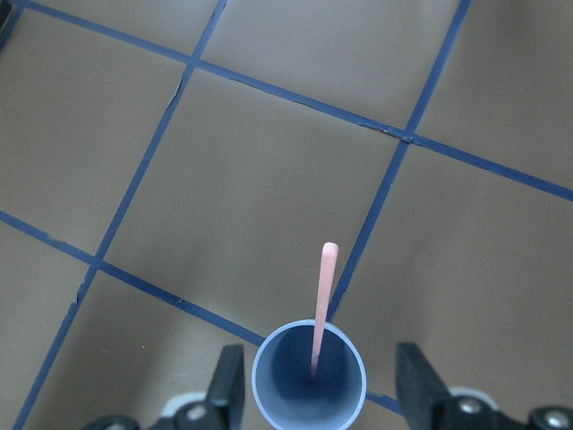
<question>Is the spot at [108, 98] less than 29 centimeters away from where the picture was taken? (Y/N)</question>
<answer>N</answer>
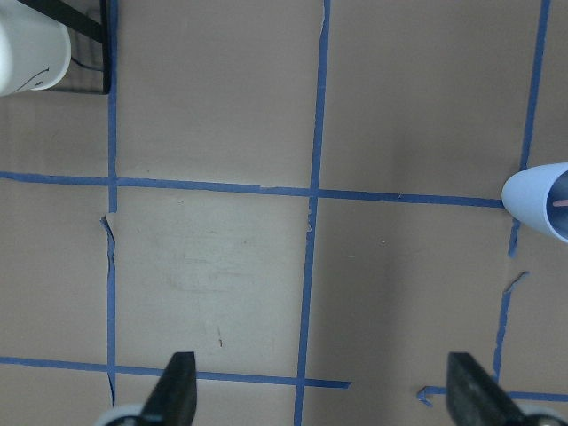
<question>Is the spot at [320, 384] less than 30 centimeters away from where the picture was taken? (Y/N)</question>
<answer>N</answer>
